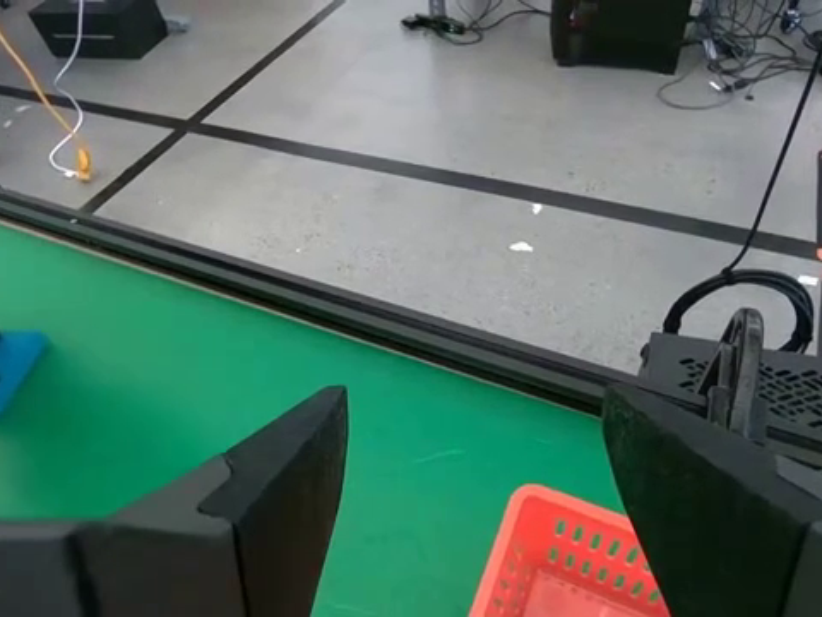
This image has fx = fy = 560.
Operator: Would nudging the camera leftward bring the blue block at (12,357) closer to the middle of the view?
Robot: yes
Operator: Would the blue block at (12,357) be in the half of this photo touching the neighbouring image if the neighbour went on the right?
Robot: no
